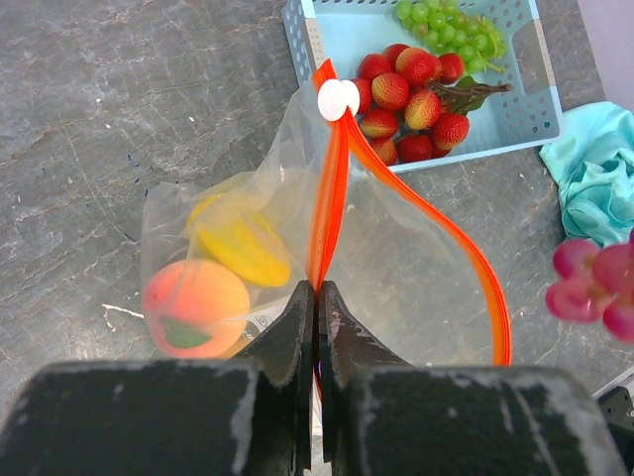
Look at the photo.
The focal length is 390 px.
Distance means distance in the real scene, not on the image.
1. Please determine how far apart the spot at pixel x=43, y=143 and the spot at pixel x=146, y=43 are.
5 in
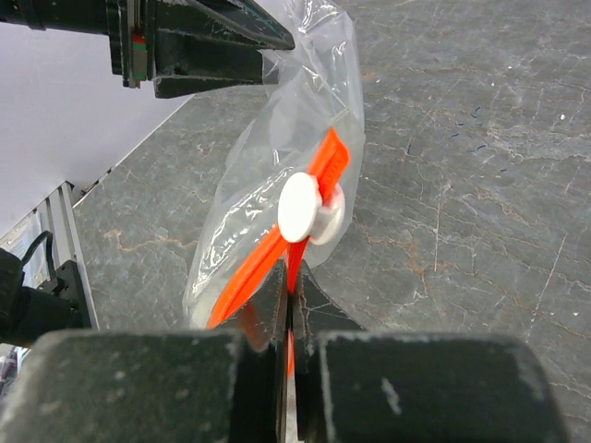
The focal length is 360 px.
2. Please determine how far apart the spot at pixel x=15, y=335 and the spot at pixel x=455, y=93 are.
20 in
